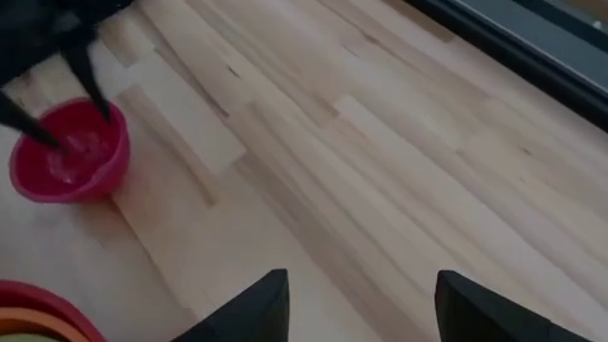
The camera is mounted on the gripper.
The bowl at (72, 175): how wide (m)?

Around 0.117 m across.

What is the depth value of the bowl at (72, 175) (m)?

I'd say 0.418 m.

